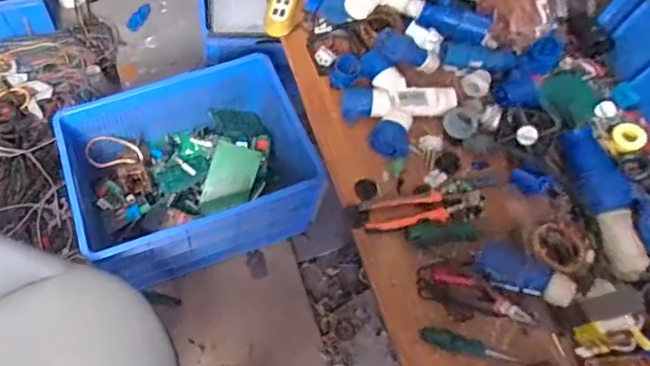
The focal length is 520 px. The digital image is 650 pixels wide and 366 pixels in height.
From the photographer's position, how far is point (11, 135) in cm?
151.2

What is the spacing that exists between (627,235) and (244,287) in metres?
0.94

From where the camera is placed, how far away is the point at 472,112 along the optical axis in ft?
3.17

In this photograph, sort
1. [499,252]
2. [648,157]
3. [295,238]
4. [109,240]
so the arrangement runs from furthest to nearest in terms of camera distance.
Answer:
[295,238] → [109,240] → [648,157] → [499,252]

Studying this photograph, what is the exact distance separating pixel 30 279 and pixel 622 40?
3.979 feet

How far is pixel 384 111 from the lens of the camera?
3.163ft

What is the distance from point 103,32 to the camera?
5.960 ft

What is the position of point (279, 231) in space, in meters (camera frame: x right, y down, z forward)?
(-0.139, 0.138, 1.521)

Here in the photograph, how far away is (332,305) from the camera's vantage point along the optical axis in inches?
63.23

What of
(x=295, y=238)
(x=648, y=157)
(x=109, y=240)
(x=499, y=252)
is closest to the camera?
(x=499, y=252)

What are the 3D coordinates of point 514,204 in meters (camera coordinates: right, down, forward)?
(0.301, 0.033, 0.956)

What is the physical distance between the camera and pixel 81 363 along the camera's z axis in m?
0.95

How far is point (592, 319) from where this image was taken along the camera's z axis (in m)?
0.85

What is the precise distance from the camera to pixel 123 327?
98.2cm

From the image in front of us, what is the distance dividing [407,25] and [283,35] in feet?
0.75

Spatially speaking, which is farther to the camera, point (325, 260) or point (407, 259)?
point (325, 260)

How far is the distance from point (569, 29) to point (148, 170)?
1.07 meters

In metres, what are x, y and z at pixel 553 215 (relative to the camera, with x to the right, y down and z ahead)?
(0.361, 0.050, 0.966)

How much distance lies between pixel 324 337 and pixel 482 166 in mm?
781

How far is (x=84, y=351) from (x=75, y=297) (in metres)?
0.10

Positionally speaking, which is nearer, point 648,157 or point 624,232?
point 624,232

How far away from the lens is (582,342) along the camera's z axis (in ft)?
2.78

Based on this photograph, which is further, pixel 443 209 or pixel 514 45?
pixel 514 45
